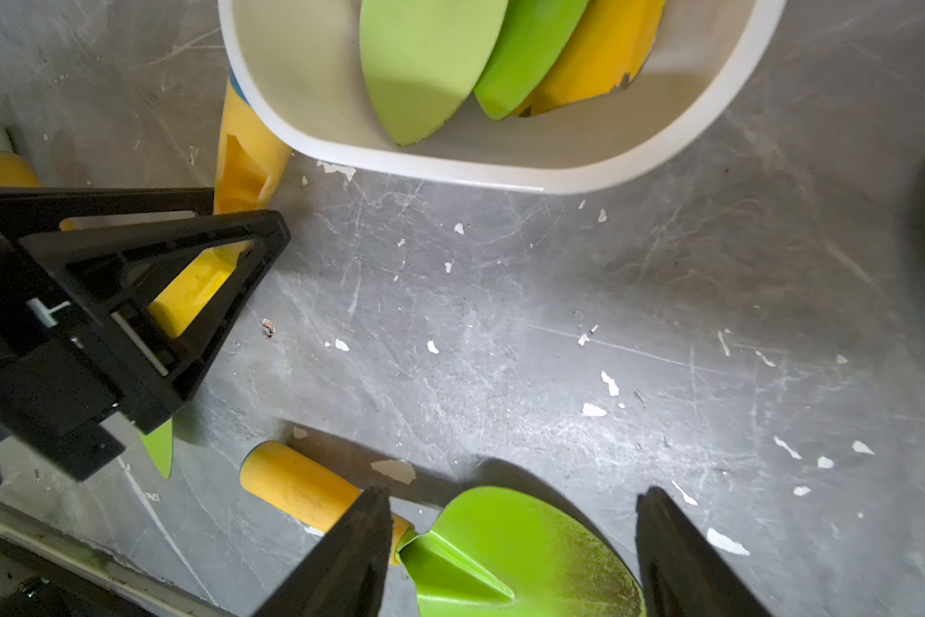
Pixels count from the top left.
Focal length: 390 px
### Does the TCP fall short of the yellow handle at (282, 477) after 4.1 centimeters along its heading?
Yes

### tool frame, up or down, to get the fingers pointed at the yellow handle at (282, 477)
Down

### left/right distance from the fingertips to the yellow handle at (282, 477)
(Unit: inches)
Left by 4.4 inches

